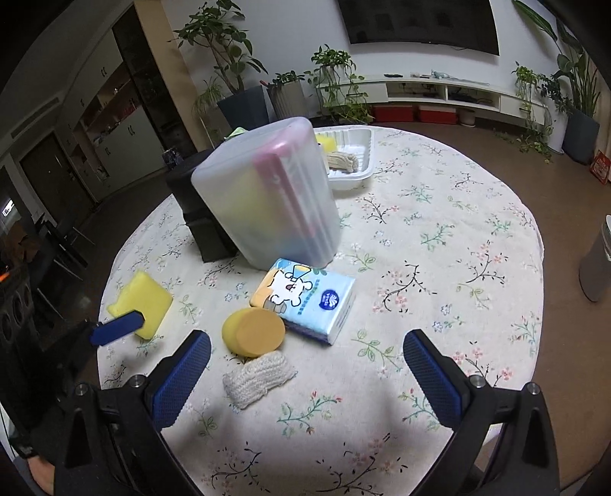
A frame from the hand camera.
- Camera-to-yellow rectangular sponge at pixel (143, 303) range?
- 21.3 cm.
- what is distance between the frosted plastic bin at pixel (267, 195) and the surface at (316, 85)
- 187.7 cm.
